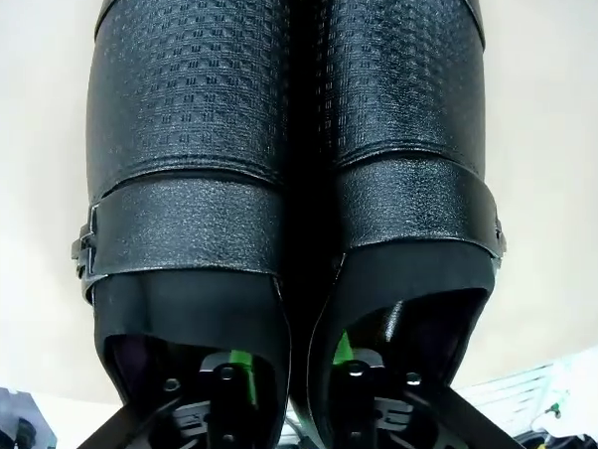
What distance separates the spot at <205, 335> from the camera? (Unit: cm) Answer: Roughly 7.6 cm from the viewpoint.
Estimate the distance between the camera and the spot at <134, 35>. (Unit: cm) Answer: 9.7 cm.
Does the spot at <212, 191> lie beyond 10 cm of the camera? Reply YES or NO. Answer: NO.
How far is the spot at <100, 43> to the spot at <83, 355>? (Unit: cm) Answer: Best guess: 19.2 cm.
From the camera's point of view, which is nearer: the spot at <5, 379> or the spot at <100, 43>? Answer: The spot at <100, 43>, it seems.
Report the point-to-point distance between the spot at <134, 35> and the spot at <212, 191>. (Unit: cm) Answer: ~6.4 cm
